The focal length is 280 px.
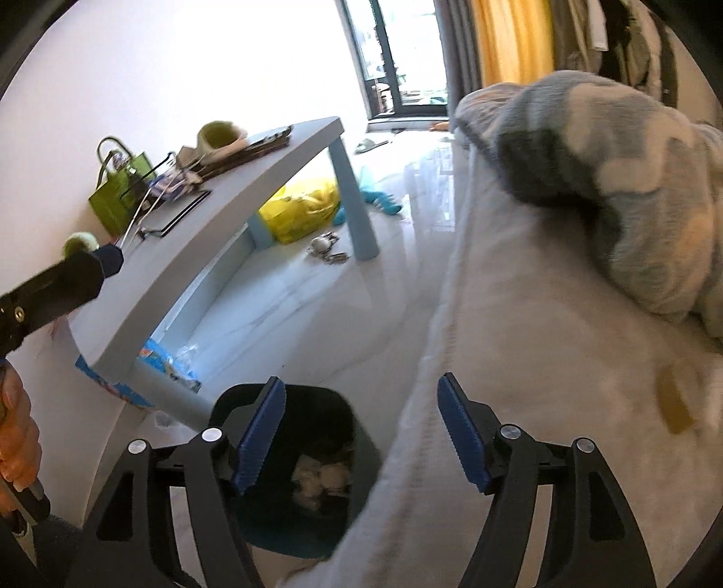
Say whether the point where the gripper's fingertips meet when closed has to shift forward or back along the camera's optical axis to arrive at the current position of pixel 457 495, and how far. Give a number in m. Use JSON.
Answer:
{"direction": "back", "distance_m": 0.024}

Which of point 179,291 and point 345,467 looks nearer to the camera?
point 179,291

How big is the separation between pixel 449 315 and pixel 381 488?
0.130 meters

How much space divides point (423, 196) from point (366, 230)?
0.406 meters

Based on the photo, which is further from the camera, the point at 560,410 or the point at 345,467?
the point at 345,467

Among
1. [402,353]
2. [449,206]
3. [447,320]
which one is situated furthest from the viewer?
[449,206]

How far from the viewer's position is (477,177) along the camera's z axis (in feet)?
1.085

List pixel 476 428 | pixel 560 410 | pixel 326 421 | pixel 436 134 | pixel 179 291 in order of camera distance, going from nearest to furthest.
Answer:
pixel 476 428
pixel 560 410
pixel 179 291
pixel 326 421
pixel 436 134

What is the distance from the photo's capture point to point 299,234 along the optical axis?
1.034 m

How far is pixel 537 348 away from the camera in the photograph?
139mm

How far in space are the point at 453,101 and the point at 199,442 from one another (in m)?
1.840

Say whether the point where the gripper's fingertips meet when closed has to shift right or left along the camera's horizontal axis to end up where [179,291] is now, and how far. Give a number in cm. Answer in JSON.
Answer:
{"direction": "left", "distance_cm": 24.0}

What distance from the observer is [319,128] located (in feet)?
1.697

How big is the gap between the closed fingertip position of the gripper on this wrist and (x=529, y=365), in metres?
0.096

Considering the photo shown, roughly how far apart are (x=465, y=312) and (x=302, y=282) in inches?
29.56

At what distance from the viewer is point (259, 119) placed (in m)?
0.956

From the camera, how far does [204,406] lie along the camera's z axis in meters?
0.388

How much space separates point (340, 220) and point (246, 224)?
37.9 cm

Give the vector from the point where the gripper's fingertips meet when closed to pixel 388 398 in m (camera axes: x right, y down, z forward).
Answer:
(0.062, 0.171, 0.461)

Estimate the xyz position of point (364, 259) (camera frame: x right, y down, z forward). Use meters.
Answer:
(0.012, -0.148, 0.888)

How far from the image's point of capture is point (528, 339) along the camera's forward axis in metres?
0.145

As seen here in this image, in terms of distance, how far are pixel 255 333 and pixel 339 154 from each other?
0.565 m

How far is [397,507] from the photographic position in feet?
0.386

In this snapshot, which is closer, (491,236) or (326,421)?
(491,236)

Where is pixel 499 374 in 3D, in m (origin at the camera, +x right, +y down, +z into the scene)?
(0.080, 0.040, 0.142)

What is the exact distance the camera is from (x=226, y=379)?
28.04 inches

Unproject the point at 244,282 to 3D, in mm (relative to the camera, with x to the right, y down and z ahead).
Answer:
(-429, -84, 963)
